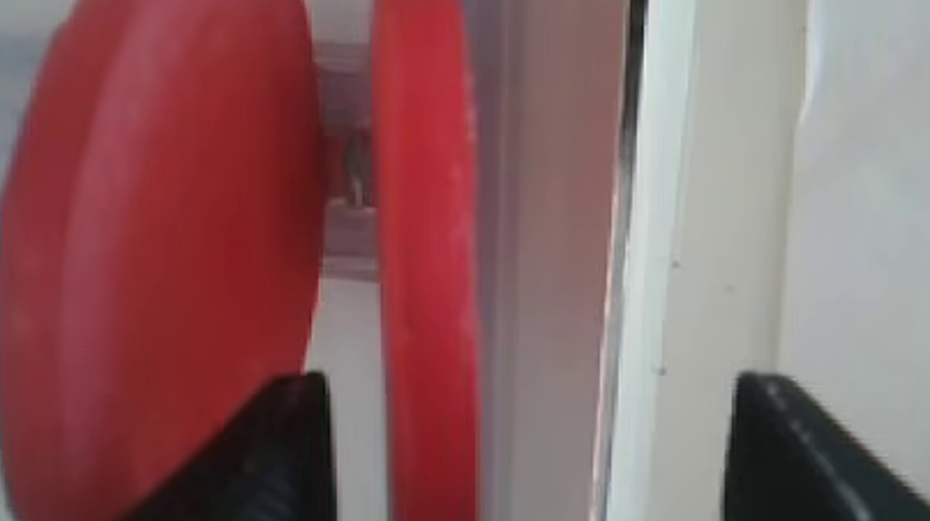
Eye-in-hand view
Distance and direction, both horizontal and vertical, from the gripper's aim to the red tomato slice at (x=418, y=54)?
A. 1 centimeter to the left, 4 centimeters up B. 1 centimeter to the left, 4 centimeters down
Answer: A
